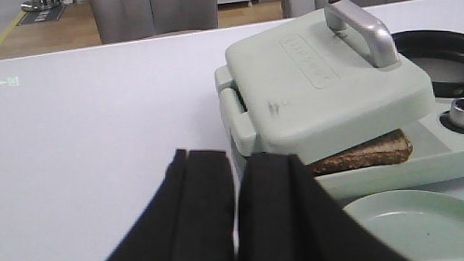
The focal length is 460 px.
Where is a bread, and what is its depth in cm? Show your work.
Position in the image: (391, 148)
Edges: (324, 175), (410, 141)
Apparent size = √((410 − 324)² + (175 − 141)²) = 92 px
Actual size ≈ 8.5 cm
Depth = focal length × actual size ÷ apparent size = 460 × 8.5 ÷ 92 = 42.5 cm
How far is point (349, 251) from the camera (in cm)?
7.2
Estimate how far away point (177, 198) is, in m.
0.091
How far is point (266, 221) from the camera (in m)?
0.090
